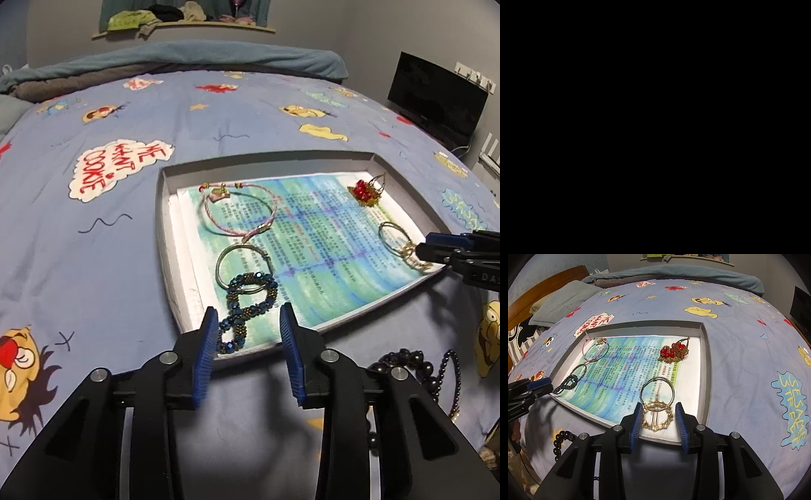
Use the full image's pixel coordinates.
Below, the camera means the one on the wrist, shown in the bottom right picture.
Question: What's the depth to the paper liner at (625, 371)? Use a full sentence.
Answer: From the viewpoint of this photo, the paper liner at (625, 371) is 7.3 inches away.

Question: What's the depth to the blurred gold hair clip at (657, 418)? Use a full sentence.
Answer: From the viewpoint of this photo, the blurred gold hair clip at (657, 418) is 5.2 inches away.

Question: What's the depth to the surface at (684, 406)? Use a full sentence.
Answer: From the viewpoint of this photo, the surface at (684, 406) is 5.3 inches away.

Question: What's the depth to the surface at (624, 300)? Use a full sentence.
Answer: From the viewpoint of this photo, the surface at (624, 300) is 17.7 inches away.

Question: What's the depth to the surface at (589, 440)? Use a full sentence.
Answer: From the viewpoint of this photo, the surface at (589, 440) is 2.5 inches away.

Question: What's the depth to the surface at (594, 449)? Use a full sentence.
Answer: From the viewpoint of this photo, the surface at (594, 449) is 2.4 inches away.

